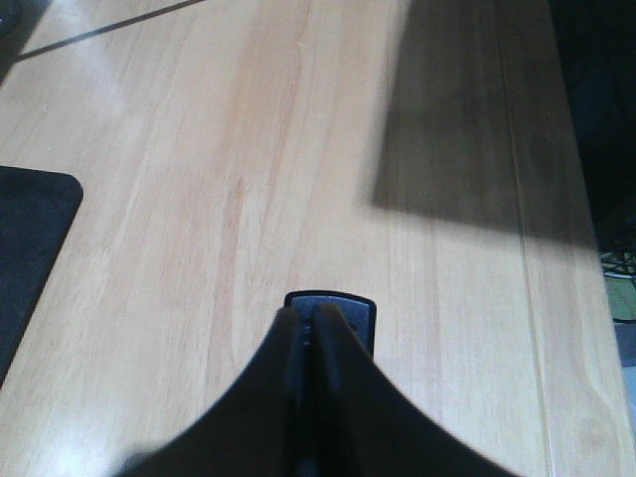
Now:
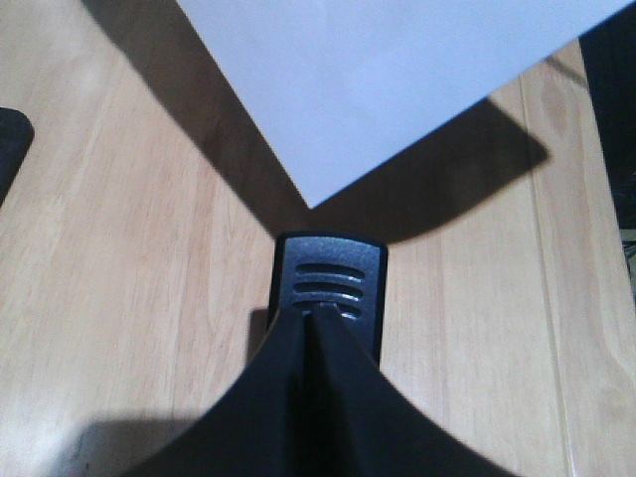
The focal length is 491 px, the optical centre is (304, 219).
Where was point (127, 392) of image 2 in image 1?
[164, 420]
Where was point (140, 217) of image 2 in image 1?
[173, 265]
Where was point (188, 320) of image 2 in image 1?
[215, 357]
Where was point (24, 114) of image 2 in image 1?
[74, 177]
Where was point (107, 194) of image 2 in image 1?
[146, 245]
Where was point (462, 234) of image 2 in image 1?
[456, 276]
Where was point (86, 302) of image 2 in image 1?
[129, 341]
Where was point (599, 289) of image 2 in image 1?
[582, 326]
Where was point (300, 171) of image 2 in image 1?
moved
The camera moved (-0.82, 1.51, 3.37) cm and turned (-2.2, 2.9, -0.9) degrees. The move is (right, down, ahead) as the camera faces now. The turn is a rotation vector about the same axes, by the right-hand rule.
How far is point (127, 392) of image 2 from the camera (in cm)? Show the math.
Match in image 1: (164, 420)
Lens distortion: small
With the camera's turn undone = (164, 420) rotated by (2.2, -2.9, 0.9) degrees = (136, 399)
Parallax in x = 136 − 127 = 9 px, too small to triangulate
Depth ≈ 20.0 cm
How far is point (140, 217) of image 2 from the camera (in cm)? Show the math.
Match in image 1: (173, 265)
Lens distortion: small
With the camera's turn undone = (173, 265) rotated by (2.2, -2.9, 0.9) degrees = (146, 244)
Parallax in y = 244 − 217 = 27 px
Pixels from centre = 244 − 219 = 25 px
Depth = (focal length × move down − pixels from centre × move ahead) / parallax = (491 × 1.51 − 25 × 3.37) / 27 = (741.41 − 84.25) / 27 = 657.16 / 27 = 24.3 cm
